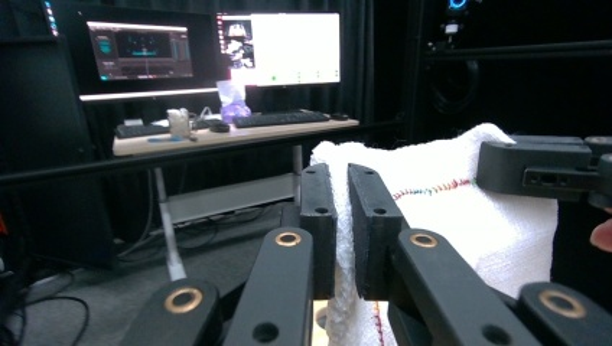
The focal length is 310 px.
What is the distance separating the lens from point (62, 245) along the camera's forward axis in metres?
1.486

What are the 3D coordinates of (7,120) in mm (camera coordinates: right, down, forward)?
(-1261, -225, 1316)

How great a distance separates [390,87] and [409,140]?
260 mm

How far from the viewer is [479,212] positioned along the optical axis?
0.465 ft

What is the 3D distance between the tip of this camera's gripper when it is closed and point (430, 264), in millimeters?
55

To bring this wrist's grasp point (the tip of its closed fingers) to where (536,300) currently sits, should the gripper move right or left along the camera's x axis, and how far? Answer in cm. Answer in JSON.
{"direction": "right", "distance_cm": 3.0}

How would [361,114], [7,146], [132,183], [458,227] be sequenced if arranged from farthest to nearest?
[361,114] → [132,183] → [7,146] → [458,227]

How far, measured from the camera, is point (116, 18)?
1.258 meters

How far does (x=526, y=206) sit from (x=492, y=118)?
127.5 cm

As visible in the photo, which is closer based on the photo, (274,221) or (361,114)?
(274,221)

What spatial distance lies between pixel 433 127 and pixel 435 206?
143.8cm

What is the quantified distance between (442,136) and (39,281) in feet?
6.844

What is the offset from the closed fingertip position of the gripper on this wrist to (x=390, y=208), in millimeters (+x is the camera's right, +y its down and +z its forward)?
(11, 1, -35)

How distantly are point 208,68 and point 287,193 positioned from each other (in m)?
0.829

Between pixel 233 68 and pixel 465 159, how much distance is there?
1.524 metres

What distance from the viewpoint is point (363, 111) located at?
248.0cm

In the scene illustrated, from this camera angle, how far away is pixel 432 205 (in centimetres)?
13.5

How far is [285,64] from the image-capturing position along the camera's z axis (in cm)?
159.0

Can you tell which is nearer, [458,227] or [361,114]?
[458,227]

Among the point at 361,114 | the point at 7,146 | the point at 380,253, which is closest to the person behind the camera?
the point at 380,253

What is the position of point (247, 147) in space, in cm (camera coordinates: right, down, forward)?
(-20.7, -9.0, 110.3)

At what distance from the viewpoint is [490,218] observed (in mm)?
142

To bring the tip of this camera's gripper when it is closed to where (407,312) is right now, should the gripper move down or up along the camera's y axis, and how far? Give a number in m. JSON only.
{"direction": "down", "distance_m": 0.023}

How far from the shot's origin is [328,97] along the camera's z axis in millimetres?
2298

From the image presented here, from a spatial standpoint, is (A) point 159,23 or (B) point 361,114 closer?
(A) point 159,23

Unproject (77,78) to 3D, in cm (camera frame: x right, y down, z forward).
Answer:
(-89.8, -37.2, 121.7)

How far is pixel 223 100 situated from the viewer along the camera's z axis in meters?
1.483
